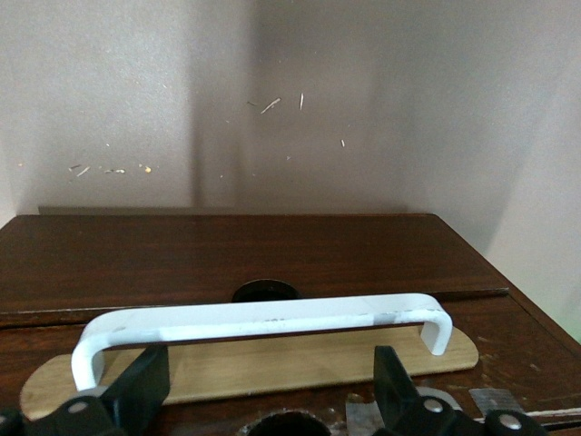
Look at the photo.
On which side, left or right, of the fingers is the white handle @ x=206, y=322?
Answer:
left
